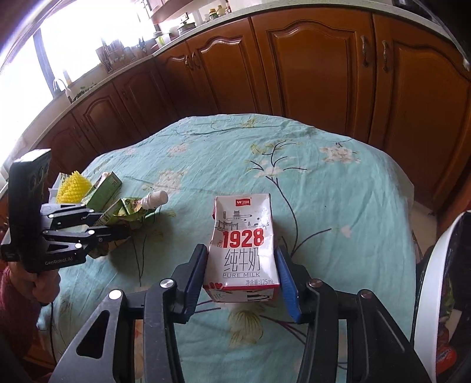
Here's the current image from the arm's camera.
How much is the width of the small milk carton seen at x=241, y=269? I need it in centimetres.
Around 4.2 cm across.

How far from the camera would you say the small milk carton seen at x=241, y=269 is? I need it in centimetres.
10.1 cm, roughly.

